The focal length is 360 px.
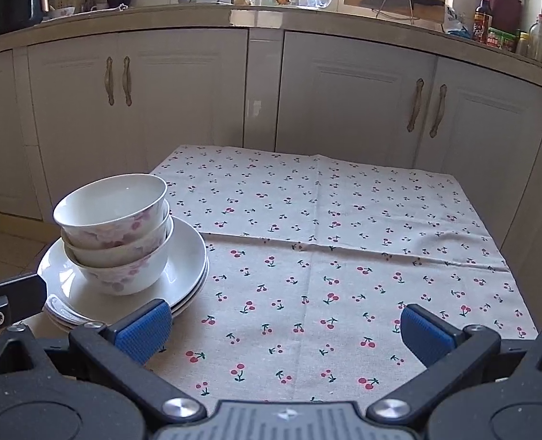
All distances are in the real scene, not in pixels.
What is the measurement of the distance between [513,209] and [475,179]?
18.1 cm

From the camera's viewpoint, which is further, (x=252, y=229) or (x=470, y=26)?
(x=470, y=26)

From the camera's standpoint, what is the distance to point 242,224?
476 mm

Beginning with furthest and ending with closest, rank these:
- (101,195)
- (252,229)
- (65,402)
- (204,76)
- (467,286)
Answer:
(204,76) → (252,229) → (467,286) → (101,195) → (65,402)

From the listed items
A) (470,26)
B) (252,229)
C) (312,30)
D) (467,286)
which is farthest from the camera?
(470,26)

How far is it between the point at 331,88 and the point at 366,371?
71.9 cm

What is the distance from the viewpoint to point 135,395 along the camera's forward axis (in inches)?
2.30

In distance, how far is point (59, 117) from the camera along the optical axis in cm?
96.9

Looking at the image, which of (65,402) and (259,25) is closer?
(65,402)

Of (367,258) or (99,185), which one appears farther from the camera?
(367,258)

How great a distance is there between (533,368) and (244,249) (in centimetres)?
38.0

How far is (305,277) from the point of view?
0.386 meters

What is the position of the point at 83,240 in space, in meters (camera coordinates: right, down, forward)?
(-0.154, 0.017, 0.264)

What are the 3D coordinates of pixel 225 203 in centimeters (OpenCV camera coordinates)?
(-6.6, -2.3, 51.7)

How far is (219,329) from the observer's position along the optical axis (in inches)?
12.56

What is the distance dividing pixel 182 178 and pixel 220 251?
20.8 centimetres

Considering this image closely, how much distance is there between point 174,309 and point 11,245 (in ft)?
4.531

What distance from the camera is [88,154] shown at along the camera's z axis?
102.9 centimetres

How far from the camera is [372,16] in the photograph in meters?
1.030

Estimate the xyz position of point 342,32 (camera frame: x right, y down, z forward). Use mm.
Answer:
(156, -425, 714)

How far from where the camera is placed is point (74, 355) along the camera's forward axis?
0.244 feet

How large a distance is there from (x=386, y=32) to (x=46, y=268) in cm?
78.1

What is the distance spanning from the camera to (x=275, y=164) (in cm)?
64.4
